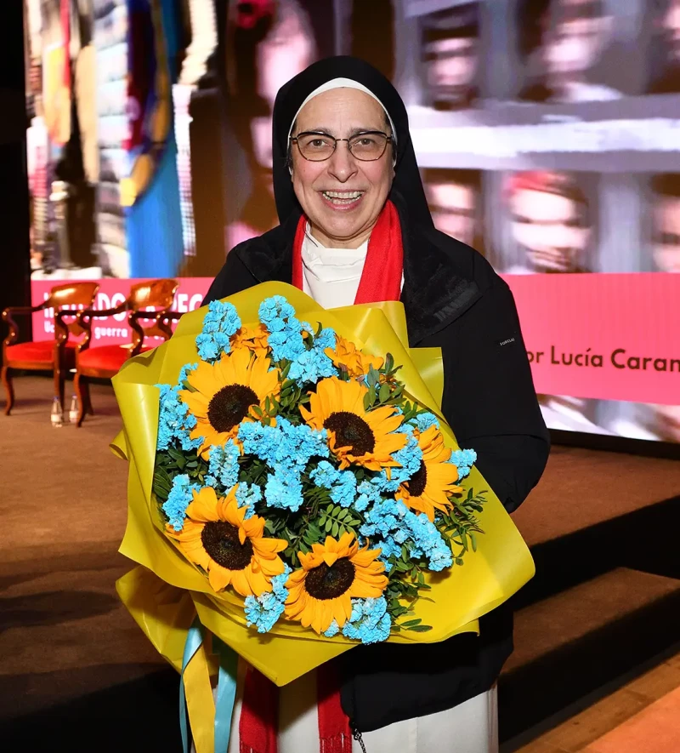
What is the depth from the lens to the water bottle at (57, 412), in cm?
693.8
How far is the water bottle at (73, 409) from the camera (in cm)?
702.3
